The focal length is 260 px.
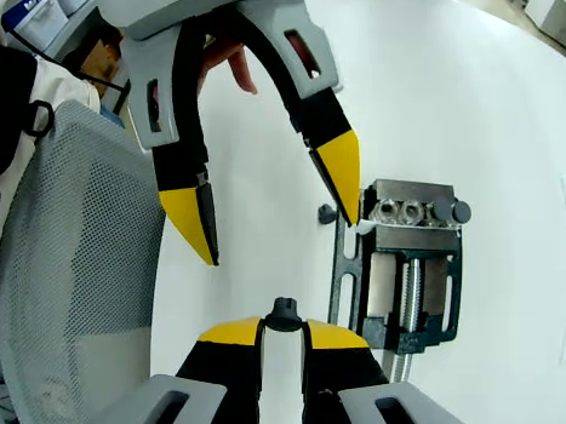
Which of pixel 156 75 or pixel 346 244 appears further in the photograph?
pixel 346 244

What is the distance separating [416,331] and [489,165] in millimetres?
225

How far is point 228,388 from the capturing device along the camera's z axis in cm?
5.5

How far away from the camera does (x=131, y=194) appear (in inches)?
10.36

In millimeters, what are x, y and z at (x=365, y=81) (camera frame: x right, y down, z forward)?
(108, -166, 289)

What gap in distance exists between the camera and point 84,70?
3.144 ft

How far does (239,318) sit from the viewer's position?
0.233 m

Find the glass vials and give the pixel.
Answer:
(410, 212)

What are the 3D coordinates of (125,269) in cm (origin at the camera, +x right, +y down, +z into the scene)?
(-19.3, 7.4, 26.9)

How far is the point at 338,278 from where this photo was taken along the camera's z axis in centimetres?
22.9

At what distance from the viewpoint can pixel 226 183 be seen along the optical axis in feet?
0.889

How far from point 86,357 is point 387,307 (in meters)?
0.362

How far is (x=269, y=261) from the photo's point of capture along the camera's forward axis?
24.5 cm

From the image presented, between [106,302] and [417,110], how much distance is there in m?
0.457

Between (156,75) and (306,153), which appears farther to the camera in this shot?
(306,153)

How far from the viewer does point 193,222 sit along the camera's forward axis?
12.3cm

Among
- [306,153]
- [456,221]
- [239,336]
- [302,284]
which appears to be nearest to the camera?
[239,336]

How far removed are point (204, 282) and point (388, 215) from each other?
0.609ft

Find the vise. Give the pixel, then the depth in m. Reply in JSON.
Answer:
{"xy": [410, 278], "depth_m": 0.194}
